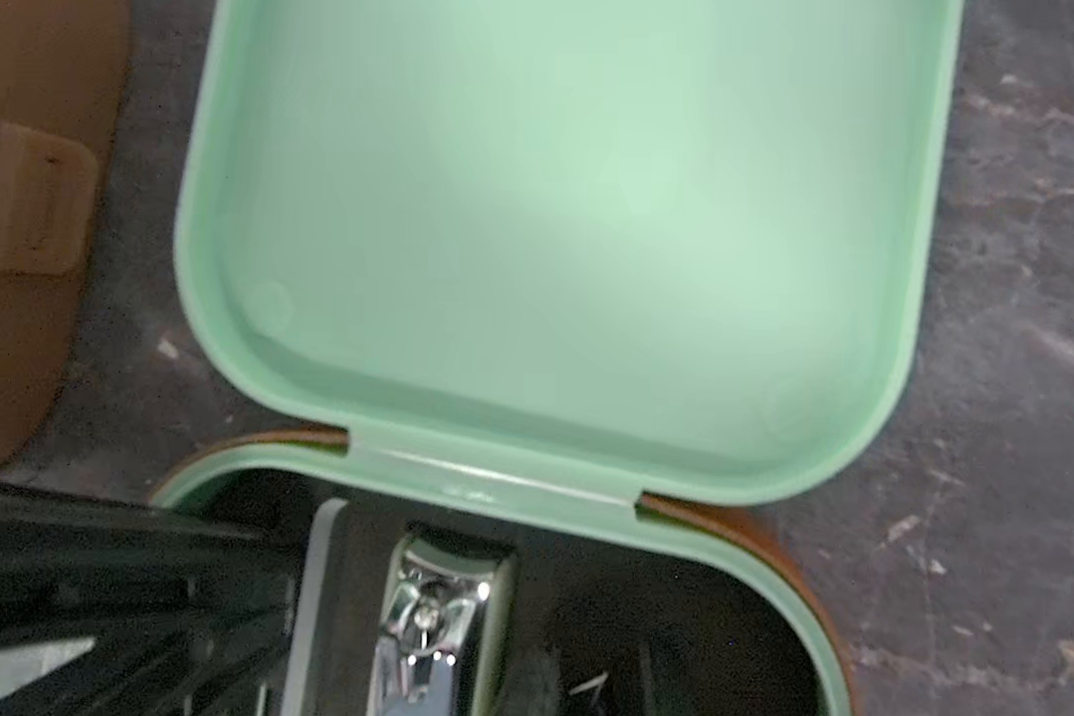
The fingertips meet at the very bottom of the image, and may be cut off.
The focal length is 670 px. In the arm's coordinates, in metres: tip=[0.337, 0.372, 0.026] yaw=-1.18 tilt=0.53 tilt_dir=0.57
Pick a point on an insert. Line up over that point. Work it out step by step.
Insert: at (697, 596)
Where the gripper would land: (615, 663)
Offset right in the image ≈ 0.013 m
Offset up in the image ≈ 0.010 m
Image right, in the arm's axes = (cos(yaw), sin(yaw)) = (cos(-1.18), sin(-1.18)) = (0.381, -0.925)
Image up, in the arm's axes = (-sin(yaw), cos(yaw)) = (0.925, 0.381)
Move = offset right × image right + offset up × image up = 0.013 × (0.381, -0.925) + 0.010 × (0.925, 0.381) = (0.014, -0.008) m
Goal = tip + move = (0.337, 0.372) + (0.014, -0.008) = (0.351, 0.364) m
Length of the move = √(0.014² + (-0.008)²) = 0.016 m
Lined up before the move (within 0.02 m)? 0.016 < 0.02, so yes
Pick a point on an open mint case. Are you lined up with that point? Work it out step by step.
Open mint case: at (572, 98)
Where the gripper would land: (615, 663)
Offset right in the image ≈ -0.008 m
Offset up in the image ≈ 0.083 m
Image right, in the arm's axes = (cos(yaw), sin(yaw)) = (cos(-1.18), sin(-1.18)) = (0.381, -0.925)
Image up, in the arm's axes = (-sin(yaw), cos(yaw)) = (0.925, 0.381)
Move = offset right × image right + offset up × image up = -0.008 × (0.381, -0.925) + 0.083 × (0.925, 0.381) = (0.074, 0.039) m
Goal = tip + move = (0.337, 0.372) + (0.074, 0.039) = (0.411, 0.411) m
Length of the move = √(0.074² + 0.039²) = 0.084 m
Lined up (within 0.02 m)? 0.084 ≥ 0.02, so no
